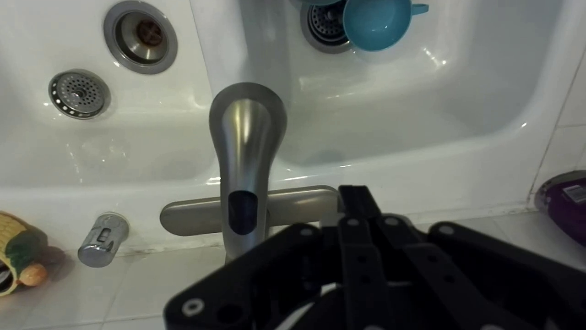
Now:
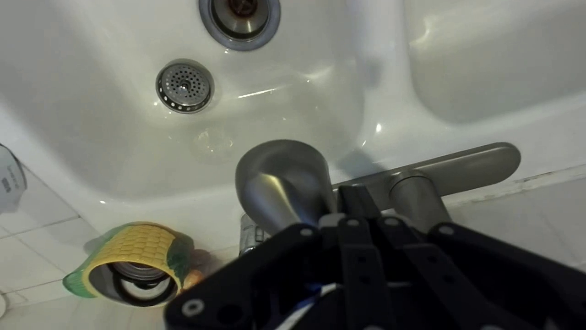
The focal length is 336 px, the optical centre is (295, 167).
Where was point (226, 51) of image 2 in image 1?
[125, 71]
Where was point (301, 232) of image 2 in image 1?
on the gripper
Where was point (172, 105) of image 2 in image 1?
[64, 109]
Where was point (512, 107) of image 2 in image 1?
[340, 160]
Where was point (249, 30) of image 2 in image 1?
[147, 57]
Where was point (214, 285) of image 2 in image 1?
on the gripper
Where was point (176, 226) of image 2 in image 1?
[31, 220]
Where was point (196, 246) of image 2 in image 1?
[49, 243]
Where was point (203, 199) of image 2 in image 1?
[60, 196]
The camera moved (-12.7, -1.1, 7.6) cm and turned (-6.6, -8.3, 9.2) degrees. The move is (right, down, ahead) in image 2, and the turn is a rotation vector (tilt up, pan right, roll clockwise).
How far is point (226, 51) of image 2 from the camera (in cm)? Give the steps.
Match in image 1: (125, 71)
Lens distortion: small
With the camera's turn undone = (125, 71) rotated by (6.6, 8.3, -9.2) degrees = (162, 60)
Shift in x = 162 - 226 = -64 px
Pixels from centre = 162 - 295 = -133 px
Depth = (focal length * move right - pixels from centre * move ahead) / shift = (336 * (-12.7) - (-133) * 7.6) / (-64) = (-4267.2 - (-1010.8)) / (-64) = -3256.4 / (-64) = 50.9 cm
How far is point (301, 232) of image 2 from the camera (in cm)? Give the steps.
Match in image 1: it moves with the camera, so can't triangulate
Estimated depth ≈ 11.9 cm
